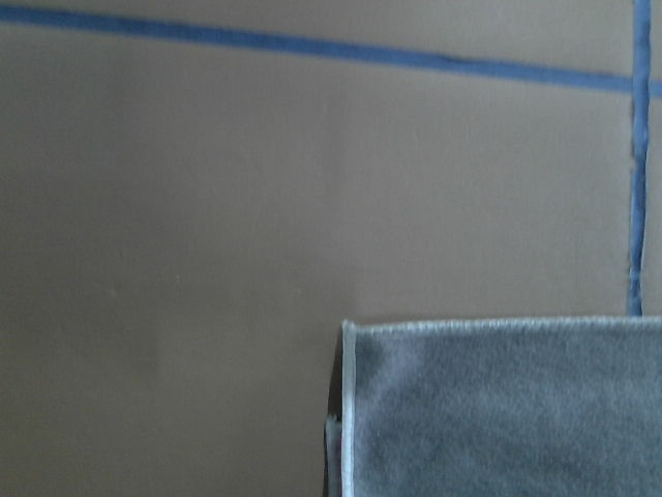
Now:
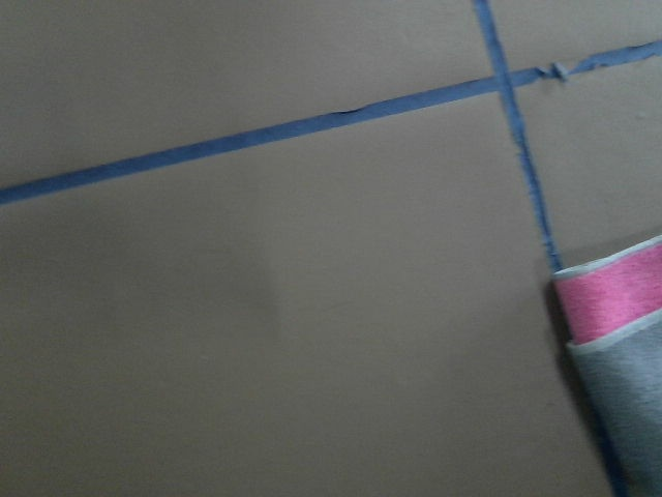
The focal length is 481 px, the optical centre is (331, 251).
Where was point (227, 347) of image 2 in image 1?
[196, 178]
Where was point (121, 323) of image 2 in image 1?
[71, 92]
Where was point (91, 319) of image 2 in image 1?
[34, 71]
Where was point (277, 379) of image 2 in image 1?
[245, 244]
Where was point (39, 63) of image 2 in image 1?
out of view
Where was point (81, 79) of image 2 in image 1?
out of view
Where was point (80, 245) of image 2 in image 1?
out of view
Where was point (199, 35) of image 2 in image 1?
out of view
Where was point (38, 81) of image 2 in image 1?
out of view
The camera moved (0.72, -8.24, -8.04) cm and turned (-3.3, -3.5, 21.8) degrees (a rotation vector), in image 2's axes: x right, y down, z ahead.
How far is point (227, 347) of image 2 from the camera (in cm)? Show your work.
In image 1: (196, 178)
Lens distortion: small
With the camera's turn undone = (196, 178) rotated by (3.3, 3.5, -21.8) degrees = (203, 201)
Disparity in y = 201 − 347 = -146 px
Pixels from centre = 201 − 251 = -50 px
Depth = (focal length × move down − pixels from centre × move ahead) ÷ disparity = (481 × (-8.24) − (-50) × (-8.04)) ÷ (-146) = (-3963.44 − 402) ÷ (-146) = -4365.44 ÷ (-146) = 29.9 cm
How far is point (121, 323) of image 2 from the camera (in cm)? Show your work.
In image 1: (71, 92)
Lens distortion: small
With the camera's turn undone = (71, 92) rotated by (3.3, 3.5, -21.8) degrees = (60, 169)
Disparity in y = 169 − 323 = -154 px
Pixels from centre = 169 − 251 = -82 px
Depth = (focal length × move down − pixels from centre × move ahead) ÷ disparity = (481 × (-8.24) − (-82) × (-8.04)) ÷ (-154) = (-3963.44 − 659.28) ÷ (-154) = -4622.72 ÷ (-154) = 30.0 cm
